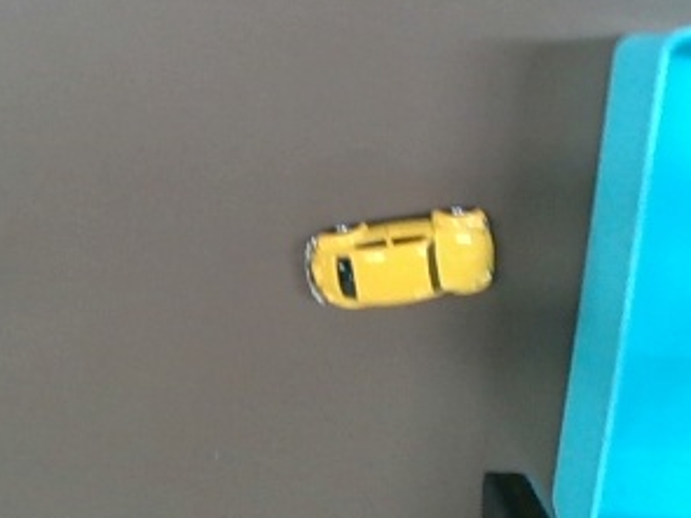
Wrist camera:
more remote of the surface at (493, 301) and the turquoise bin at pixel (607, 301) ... the surface at (493, 301)
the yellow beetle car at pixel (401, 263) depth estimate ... 51.5cm
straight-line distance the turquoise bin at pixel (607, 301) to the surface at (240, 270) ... 21.2cm
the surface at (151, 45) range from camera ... 51.0cm
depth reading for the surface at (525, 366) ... 57.5cm
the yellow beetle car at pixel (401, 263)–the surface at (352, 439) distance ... 13.6cm
